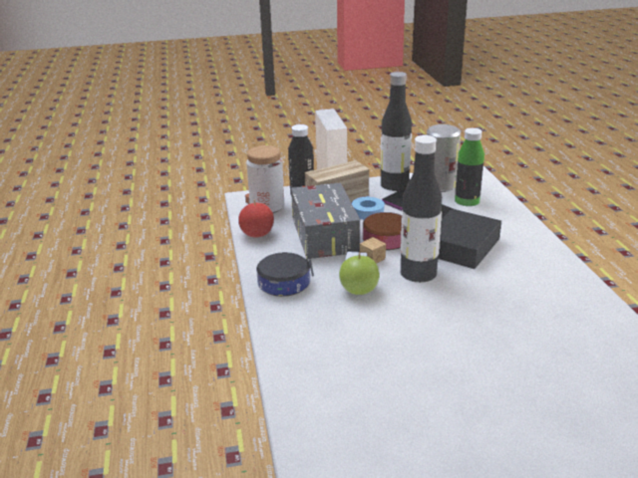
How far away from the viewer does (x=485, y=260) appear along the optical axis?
1145 millimetres

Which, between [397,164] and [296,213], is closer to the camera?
[296,213]

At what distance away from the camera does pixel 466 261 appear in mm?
1122

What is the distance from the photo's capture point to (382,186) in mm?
1400

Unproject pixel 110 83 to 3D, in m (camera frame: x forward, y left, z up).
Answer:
(4.408, 1.344, 1.004)

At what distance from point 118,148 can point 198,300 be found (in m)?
1.48

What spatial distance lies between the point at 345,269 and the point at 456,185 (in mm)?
388

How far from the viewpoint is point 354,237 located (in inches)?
45.63

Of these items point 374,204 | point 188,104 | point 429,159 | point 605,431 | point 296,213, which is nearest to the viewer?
point 605,431

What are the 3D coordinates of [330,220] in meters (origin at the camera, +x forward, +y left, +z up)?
(1.145, -0.019, 0.031)

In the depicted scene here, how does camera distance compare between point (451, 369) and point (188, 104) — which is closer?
point (451, 369)

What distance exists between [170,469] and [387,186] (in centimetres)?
84.4

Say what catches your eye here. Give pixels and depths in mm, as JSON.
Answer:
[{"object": "box", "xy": [467, 237], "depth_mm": 1137}, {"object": "can", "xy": [384, 229], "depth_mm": 1175}]

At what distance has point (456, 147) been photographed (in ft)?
4.38

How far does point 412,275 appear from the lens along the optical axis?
108.9 cm

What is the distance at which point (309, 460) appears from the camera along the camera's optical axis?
77.8 cm

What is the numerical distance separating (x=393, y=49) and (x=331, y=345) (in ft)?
12.62

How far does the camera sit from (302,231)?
46.06 inches
